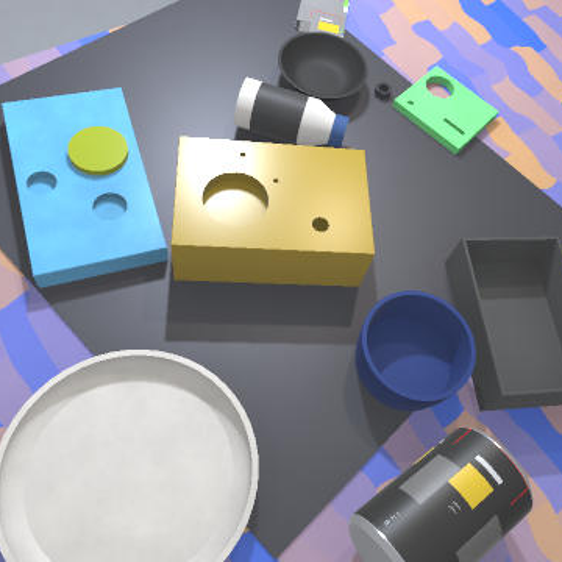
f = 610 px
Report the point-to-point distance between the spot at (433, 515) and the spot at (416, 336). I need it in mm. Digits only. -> 167
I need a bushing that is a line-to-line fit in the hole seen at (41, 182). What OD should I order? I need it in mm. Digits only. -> 24
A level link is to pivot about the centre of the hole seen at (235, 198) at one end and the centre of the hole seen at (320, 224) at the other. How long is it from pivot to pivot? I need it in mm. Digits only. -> 70
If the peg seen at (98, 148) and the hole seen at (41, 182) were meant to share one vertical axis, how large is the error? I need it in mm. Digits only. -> 54
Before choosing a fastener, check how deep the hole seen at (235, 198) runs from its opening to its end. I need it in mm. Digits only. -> 12
